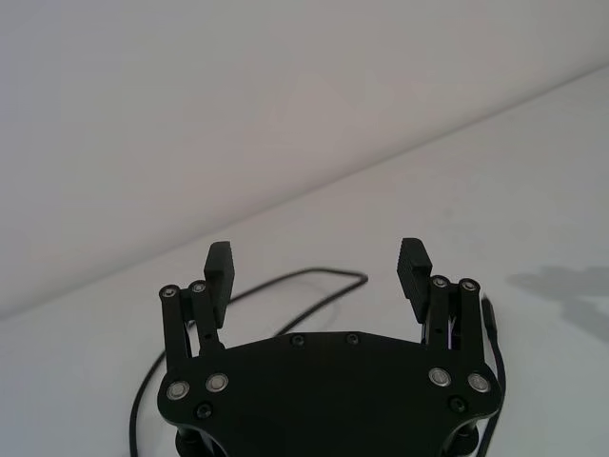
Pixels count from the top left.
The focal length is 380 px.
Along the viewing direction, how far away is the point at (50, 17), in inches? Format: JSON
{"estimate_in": 15.4}

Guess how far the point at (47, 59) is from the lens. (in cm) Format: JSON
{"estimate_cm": 40.3}

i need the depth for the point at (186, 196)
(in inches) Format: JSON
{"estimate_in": 20.7}

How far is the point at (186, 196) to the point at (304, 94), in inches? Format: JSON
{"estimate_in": 8.9}

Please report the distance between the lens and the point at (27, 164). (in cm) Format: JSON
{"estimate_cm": 42.7}

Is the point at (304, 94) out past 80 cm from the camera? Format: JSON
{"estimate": false}

